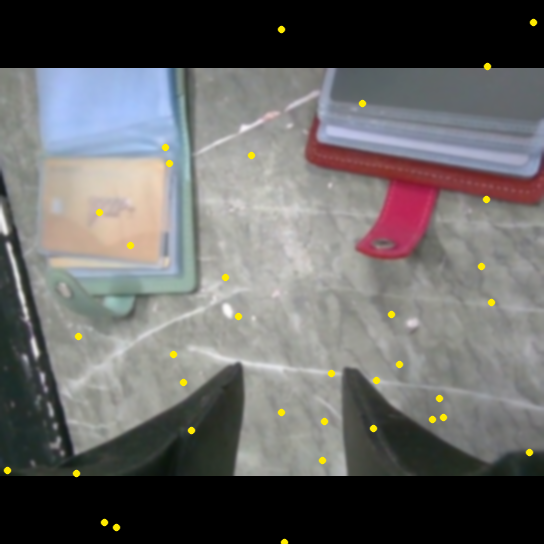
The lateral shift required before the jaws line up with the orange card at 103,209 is 0.11 metres left.
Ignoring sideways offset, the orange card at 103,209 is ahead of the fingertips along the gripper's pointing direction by 0.13 metres.
